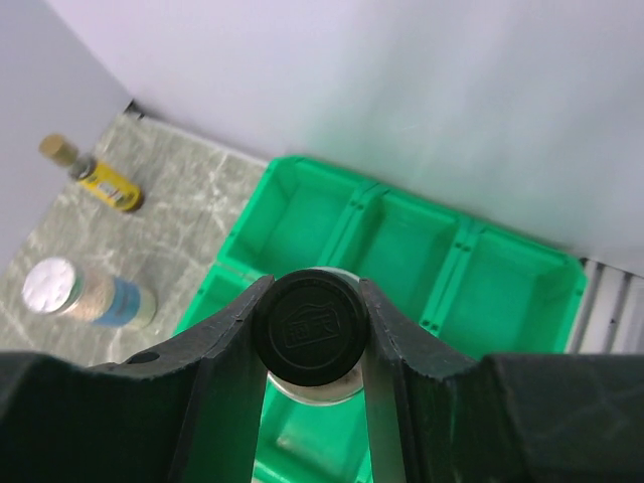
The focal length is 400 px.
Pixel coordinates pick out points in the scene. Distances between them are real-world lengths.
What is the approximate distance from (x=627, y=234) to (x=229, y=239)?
1.356ft

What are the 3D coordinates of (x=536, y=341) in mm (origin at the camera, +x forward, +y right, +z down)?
(410, 216, 107)

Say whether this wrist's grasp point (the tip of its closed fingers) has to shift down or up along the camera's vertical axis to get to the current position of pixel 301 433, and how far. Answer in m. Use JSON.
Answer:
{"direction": "down", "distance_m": 0.199}

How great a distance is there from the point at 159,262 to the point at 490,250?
1.410ft

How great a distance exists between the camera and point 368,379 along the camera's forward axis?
4.16 inches

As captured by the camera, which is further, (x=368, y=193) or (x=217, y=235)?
(x=217, y=235)

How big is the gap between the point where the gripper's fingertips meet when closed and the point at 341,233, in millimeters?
288

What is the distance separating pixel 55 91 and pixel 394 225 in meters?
0.501

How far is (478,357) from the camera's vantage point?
44.4 cm

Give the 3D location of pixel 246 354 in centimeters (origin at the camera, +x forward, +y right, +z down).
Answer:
(10.2, -2.2, 3.0)

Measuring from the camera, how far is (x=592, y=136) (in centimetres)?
29.8

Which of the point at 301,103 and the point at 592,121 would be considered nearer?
the point at 592,121

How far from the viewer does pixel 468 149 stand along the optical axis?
1.238ft

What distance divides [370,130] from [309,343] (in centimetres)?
35.0

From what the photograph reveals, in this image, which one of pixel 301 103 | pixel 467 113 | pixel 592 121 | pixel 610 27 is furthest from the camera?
pixel 301 103

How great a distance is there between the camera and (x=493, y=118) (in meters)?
0.327

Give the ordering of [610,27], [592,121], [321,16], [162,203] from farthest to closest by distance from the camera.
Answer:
1. [162,203]
2. [321,16]
3. [592,121]
4. [610,27]

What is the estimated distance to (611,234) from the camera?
39.9cm

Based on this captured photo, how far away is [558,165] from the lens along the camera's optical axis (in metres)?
0.344

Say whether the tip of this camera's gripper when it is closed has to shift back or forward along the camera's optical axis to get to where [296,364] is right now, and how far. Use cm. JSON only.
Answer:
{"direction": "back", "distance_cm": 4.5}

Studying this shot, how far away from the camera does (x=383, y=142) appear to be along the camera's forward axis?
0.431 m

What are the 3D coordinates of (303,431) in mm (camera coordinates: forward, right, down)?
(443, -30, 216)

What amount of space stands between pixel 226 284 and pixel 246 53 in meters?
0.244

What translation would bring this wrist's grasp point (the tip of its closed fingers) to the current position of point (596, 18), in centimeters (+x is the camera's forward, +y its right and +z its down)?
(7.3, 15.6, -14.4)

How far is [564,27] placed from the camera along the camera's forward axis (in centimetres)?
23.4

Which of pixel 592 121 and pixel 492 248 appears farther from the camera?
pixel 492 248

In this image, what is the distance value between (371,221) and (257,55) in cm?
22.7
